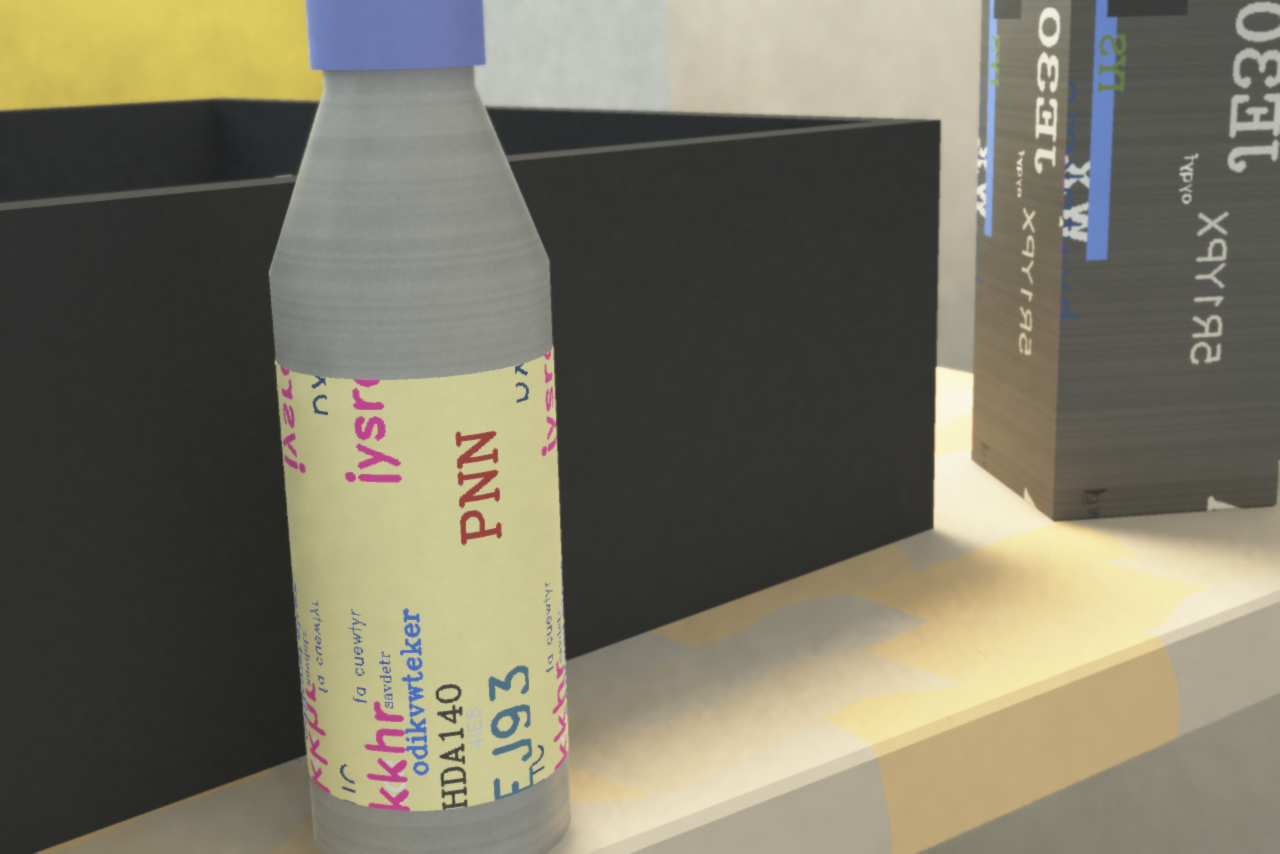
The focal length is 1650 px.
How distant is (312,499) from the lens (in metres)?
0.285

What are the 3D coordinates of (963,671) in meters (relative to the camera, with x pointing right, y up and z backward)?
(0.075, -0.057, -0.386)

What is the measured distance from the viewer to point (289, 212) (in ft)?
0.930

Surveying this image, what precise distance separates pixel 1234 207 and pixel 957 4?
338 mm

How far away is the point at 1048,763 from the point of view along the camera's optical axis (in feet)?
1.257

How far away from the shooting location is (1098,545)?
47.3 cm

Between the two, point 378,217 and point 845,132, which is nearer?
point 378,217

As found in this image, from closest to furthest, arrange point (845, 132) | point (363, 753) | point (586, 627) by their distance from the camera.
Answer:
point (363, 753) < point (586, 627) < point (845, 132)

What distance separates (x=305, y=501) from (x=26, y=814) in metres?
0.085

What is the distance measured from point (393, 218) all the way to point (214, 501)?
3.36 inches

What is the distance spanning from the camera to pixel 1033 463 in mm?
508

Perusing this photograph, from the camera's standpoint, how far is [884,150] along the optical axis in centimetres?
45.0

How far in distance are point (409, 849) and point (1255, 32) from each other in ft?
1.098

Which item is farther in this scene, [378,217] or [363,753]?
[363,753]

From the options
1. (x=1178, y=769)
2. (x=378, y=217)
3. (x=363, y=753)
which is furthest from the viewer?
(x=1178, y=769)

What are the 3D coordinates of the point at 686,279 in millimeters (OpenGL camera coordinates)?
(11, 36, -406)

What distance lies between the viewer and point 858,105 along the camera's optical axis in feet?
2.796

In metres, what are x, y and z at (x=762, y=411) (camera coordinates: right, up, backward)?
(0.032, 0.004, -0.432)

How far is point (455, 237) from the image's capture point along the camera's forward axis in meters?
0.273

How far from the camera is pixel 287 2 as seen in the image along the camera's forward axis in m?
1.119

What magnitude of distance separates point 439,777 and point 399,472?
5.6 cm

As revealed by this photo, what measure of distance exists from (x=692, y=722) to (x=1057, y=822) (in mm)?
518

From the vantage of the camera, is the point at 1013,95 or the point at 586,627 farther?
the point at 1013,95
